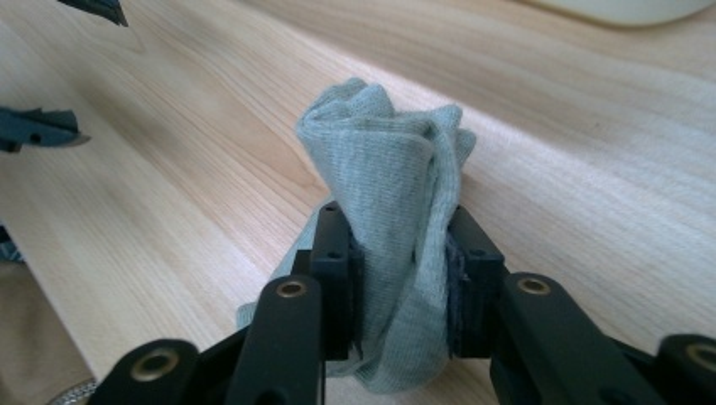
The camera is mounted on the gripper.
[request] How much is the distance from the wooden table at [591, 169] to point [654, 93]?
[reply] 3.0 cm
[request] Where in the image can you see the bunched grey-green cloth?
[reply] [397, 184]
